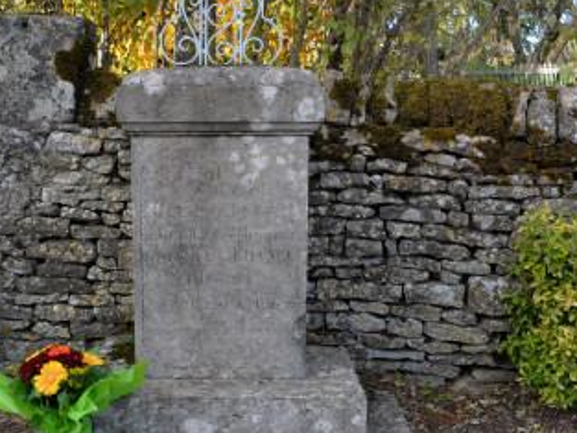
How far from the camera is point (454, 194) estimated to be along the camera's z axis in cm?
459

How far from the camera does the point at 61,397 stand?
3.41 metres

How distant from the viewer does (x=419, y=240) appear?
4624 mm

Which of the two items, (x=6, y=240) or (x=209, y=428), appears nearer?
(x=209, y=428)

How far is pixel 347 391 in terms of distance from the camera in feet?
12.2

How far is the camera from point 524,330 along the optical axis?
4516 millimetres

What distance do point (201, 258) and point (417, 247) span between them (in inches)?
54.3

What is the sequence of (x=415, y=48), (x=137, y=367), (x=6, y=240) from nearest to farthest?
(x=137, y=367)
(x=6, y=240)
(x=415, y=48)

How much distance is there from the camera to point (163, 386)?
12.2 feet

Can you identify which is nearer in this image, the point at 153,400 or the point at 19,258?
the point at 153,400

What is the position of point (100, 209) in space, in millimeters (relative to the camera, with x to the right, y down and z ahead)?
(-1014, -40, 4537)

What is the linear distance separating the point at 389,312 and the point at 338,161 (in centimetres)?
87

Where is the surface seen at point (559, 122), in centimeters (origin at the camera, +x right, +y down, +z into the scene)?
(140, -49, 457)

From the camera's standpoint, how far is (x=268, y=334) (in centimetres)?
380

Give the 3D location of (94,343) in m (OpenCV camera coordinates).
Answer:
(-1.07, 0.70, 4.64)

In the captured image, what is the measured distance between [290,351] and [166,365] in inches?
22.0

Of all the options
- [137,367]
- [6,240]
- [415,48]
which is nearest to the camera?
[137,367]

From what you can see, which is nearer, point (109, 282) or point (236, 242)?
point (236, 242)

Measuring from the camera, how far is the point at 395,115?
459 cm

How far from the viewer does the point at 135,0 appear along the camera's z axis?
5.20 m

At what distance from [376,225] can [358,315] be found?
505mm

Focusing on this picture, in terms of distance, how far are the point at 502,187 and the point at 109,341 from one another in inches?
86.4

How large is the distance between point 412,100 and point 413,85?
0.09 m
